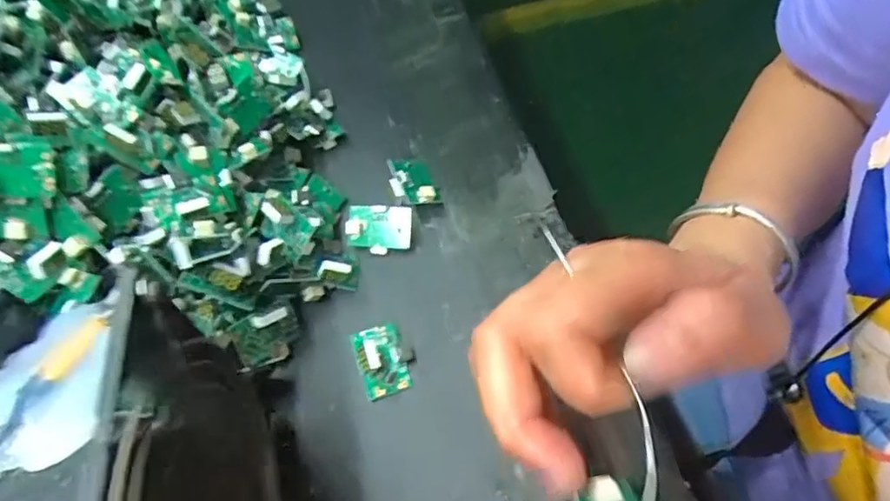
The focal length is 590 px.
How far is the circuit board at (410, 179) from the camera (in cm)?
31.1
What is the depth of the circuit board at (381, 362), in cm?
26.2
